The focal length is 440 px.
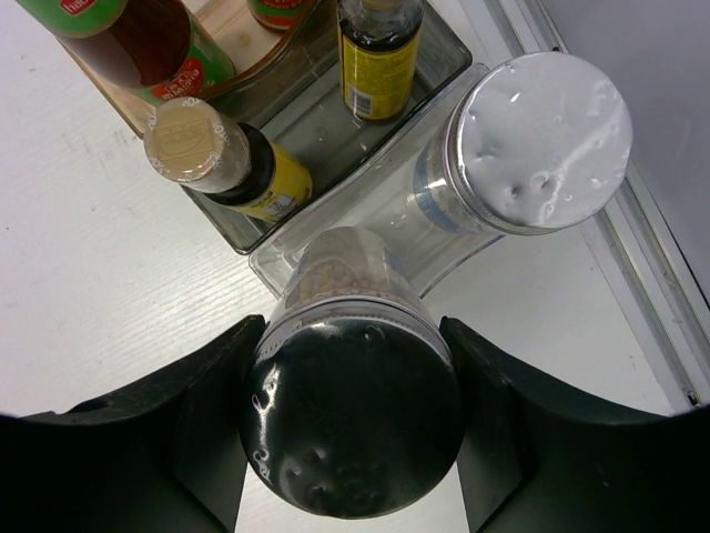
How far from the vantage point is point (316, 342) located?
98 millimetres

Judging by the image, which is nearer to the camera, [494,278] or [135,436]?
[135,436]

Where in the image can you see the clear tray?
(443, 78)

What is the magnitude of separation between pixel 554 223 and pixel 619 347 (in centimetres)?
20.5

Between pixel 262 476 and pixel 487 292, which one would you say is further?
pixel 487 292

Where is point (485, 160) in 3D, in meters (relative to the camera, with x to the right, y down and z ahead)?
(0.042, -0.032, 0.135)

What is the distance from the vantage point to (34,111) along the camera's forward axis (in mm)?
296

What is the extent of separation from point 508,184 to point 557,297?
0.600 feet

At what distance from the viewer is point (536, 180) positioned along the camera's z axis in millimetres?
134

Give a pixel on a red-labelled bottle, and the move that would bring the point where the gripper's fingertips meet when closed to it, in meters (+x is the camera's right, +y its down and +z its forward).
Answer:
(143,38), offset (-0.088, -0.117, 0.035)

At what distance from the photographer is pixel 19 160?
298mm

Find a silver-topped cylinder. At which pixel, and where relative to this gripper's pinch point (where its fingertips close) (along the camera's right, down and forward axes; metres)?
(350, 429), offset (0.000, 0.016, -0.051)

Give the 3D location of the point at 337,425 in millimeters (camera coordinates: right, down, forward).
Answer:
(-3, 36, 98)

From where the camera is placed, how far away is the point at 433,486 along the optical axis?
0.331 ft

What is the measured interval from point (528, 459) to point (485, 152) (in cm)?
9.3

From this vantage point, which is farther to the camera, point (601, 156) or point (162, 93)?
point (162, 93)

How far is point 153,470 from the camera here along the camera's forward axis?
0.229 ft

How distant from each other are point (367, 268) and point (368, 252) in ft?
0.095

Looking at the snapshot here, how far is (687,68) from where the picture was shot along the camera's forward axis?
0.244 m

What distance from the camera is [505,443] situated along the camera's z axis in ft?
0.274
